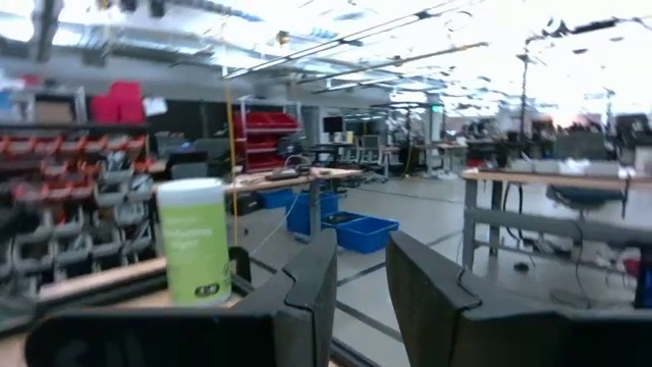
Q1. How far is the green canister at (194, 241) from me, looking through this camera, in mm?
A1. about 538 millimetres

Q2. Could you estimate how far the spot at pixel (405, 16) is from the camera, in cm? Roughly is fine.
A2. about 442 centimetres

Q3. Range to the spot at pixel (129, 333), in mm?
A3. about 35 millimetres

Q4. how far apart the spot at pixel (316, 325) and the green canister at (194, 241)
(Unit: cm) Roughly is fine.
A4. about 53 centimetres

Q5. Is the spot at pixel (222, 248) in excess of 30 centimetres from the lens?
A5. yes

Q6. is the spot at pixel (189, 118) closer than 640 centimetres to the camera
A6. yes

